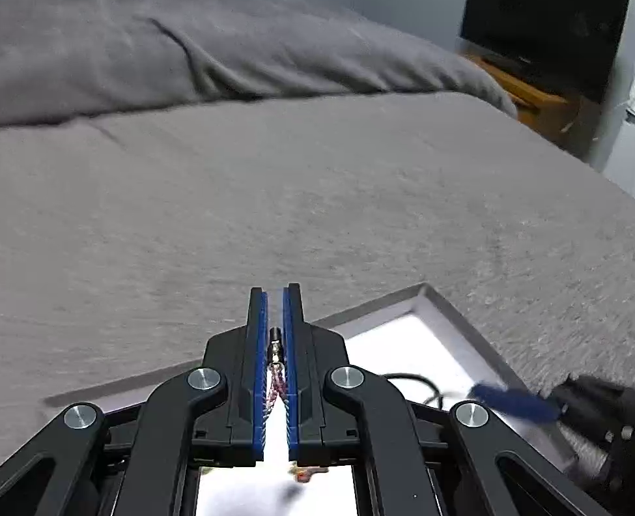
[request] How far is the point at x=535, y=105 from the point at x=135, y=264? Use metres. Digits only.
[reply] 1.332
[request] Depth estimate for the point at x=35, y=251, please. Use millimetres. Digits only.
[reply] 312
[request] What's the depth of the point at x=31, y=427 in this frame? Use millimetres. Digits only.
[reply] 202
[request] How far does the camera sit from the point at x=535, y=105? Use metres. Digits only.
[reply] 1.157
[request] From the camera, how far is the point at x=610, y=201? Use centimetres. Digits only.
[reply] 54.9
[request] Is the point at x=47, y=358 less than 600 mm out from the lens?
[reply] Yep.
